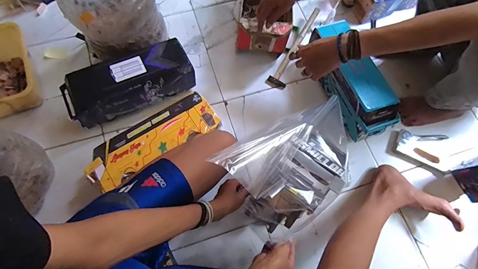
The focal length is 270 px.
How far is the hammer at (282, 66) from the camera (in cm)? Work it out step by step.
Opposite edges: (320, 10), (269, 85)
True span parallel to the image plane ≈ 32.0 cm
Span in the image = √((320 - 269)² + (85 - 10)²) = 91 px
Distance = focal length × true span / span in the image = 270 × 32.0 / 91 = 94.9 cm
